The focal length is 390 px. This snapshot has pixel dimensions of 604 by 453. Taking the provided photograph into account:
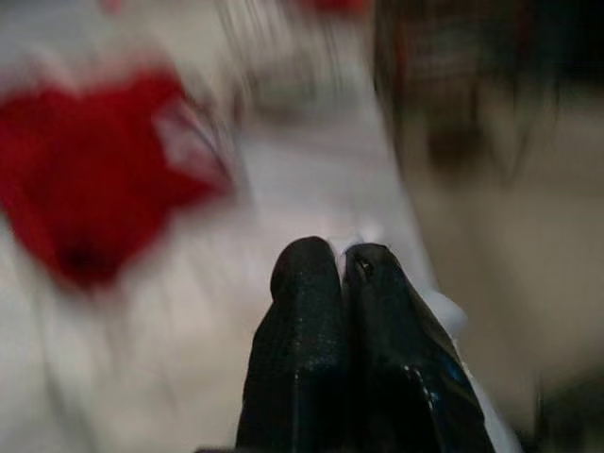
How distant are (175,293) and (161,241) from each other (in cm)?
4.1

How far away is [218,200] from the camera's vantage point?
0.307m

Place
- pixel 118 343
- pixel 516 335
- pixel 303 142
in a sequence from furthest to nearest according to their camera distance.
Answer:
pixel 516 335 > pixel 303 142 > pixel 118 343

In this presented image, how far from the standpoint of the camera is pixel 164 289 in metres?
0.259

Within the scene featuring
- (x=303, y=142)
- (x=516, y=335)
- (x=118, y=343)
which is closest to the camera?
(x=118, y=343)

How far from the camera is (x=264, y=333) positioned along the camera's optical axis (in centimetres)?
6.4

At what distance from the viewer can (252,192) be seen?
309 mm

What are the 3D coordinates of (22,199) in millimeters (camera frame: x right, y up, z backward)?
(-201, 20, -272)

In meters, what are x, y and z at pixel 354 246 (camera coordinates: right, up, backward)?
(0.011, -0.004, -0.088)

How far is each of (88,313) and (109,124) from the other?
5.26 inches

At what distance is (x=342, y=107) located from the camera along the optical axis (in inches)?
14.02

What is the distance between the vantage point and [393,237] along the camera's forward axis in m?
0.264

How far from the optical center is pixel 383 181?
0.971 ft

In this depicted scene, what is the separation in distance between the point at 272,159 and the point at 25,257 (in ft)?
0.667

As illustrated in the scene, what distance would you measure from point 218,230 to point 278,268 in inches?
8.35

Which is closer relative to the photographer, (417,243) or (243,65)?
(417,243)

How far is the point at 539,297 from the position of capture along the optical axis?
89.5 centimetres

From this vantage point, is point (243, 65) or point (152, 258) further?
point (243, 65)

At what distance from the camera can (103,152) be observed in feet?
0.889

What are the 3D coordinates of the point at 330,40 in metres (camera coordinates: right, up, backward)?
(0.023, 0.171, -0.348)

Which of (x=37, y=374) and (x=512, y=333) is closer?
(x=37, y=374)

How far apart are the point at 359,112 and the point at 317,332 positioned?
31.6cm

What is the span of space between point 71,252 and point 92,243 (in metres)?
0.014
